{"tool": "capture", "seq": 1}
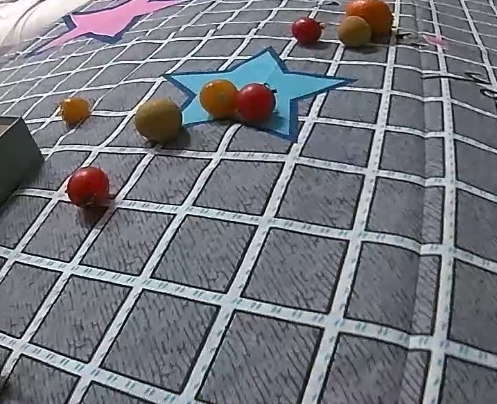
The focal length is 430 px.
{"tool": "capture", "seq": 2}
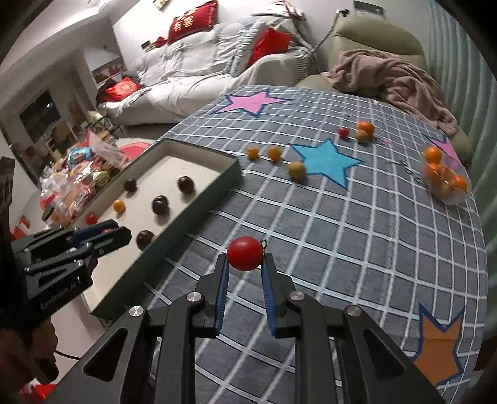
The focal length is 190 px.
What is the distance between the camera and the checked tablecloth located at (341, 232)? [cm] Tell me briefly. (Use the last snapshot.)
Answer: Roughly 20.2 cm.
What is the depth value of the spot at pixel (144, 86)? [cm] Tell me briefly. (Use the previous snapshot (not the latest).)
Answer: 30.5 cm, roughly.
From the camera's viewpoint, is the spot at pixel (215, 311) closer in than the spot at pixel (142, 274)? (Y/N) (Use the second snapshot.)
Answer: Y.
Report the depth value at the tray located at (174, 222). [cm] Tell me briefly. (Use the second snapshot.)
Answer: Looks like 21.1 cm.
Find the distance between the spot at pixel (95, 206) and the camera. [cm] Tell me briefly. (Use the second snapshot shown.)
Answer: I'd estimate 28.5 cm.
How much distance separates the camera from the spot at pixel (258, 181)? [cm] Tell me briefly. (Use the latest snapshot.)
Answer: The depth is 27.4 cm.
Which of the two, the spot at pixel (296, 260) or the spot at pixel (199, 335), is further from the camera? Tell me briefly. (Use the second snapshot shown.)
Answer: The farther one is the spot at pixel (296, 260).
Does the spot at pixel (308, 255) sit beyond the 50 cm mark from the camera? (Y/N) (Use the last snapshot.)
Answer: N.
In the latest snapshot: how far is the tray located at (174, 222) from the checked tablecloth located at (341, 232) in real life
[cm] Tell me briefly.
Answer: Just about 19.6 cm.
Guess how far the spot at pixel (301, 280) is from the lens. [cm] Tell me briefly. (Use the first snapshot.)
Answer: Roughly 15.8 cm.
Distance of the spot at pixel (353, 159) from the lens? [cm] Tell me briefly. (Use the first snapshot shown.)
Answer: Somewhere near 20.9 cm.
